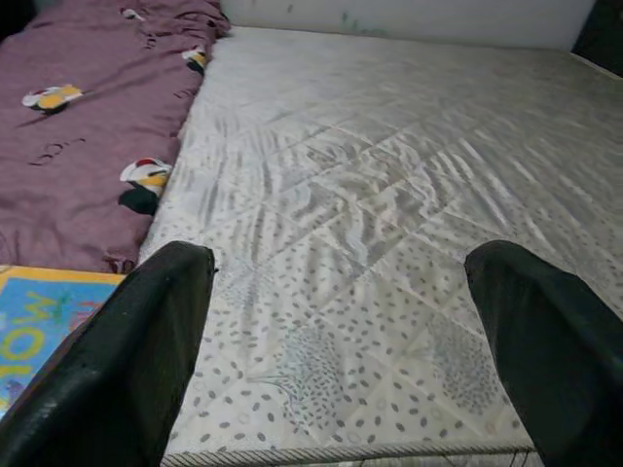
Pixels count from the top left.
pixel (388, 146) / pixel (67, 224) distance (mm) ... 518
pixel (190, 218) distance from lens (mm) ... 517
pixel (530, 178) to pixel (332, 158) dist (mm) ... 340
spatial distance pixel (94, 281) to pixel (190, 218) (mm) ... 153
depth at pixel (388, 146) (mm) ... 716
pixel (332, 158) depth (mm) ... 666
pixel (556, 301) depth value (mm) ... 69
depth reading for pixel (530, 178) (mm) ... 672
